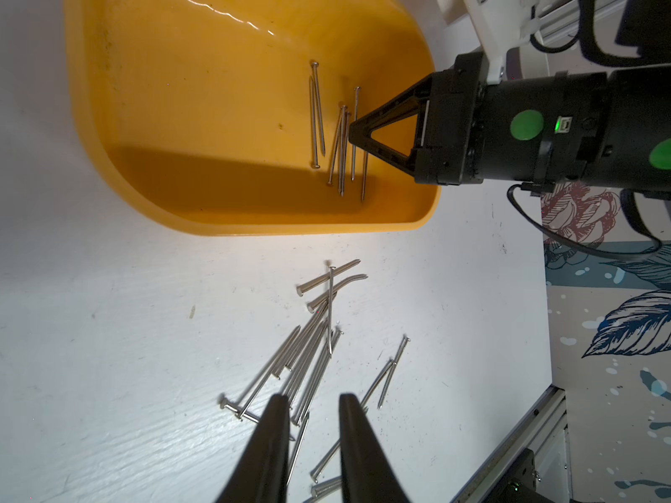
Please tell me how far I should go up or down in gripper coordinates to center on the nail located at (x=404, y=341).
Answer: 13.9cm down
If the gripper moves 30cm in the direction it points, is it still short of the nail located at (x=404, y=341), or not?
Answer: no
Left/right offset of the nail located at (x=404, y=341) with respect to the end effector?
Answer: 9.5cm to the right
